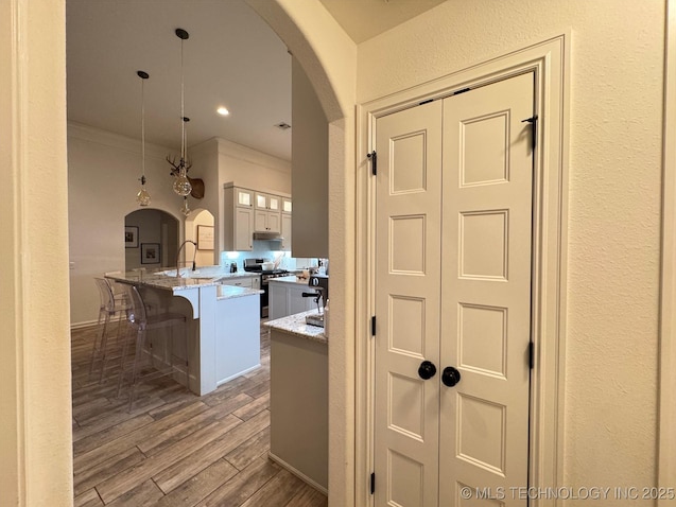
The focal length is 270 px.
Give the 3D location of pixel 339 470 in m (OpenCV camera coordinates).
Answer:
(0.00, 1.16, 1.46)

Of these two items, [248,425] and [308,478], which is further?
[248,425]

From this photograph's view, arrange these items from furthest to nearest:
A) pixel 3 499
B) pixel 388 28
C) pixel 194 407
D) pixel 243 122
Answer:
pixel 243 122
pixel 194 407
pixel 388 28
pixel 3 499

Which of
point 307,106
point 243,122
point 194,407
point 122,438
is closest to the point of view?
point 307,106

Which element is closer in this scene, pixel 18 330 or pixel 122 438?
pixel 18 330

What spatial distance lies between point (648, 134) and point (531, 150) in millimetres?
309

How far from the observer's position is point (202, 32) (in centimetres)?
268

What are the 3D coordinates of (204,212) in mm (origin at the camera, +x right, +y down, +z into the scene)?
(-3757, -1148, 7712)

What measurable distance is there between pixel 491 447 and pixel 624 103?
1.37m

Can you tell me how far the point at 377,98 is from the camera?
140 centimetres

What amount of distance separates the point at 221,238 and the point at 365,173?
5.02 m

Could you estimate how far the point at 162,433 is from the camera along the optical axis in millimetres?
2244

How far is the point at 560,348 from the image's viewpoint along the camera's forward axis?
1.00 m

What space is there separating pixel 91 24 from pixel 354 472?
4267 millimetres

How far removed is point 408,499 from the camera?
4.42 feet

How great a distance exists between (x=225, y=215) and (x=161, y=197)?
149 cm

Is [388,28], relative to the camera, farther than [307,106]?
No

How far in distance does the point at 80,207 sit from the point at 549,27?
647cm

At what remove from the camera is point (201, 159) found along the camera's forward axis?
233 inches

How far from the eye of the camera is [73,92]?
3.77 metres

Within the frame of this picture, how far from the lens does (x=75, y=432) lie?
226 centimetres

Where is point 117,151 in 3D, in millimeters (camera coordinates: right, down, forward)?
(-4227, -1960, 5259)

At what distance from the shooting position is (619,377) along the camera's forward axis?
931 mm
